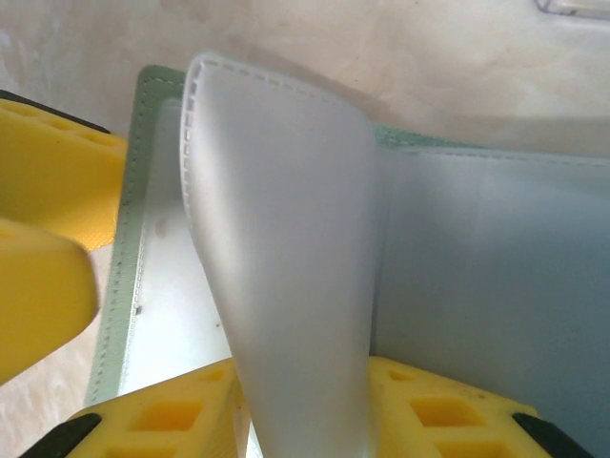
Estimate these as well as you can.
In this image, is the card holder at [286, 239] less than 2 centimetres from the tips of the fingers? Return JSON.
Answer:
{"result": false}
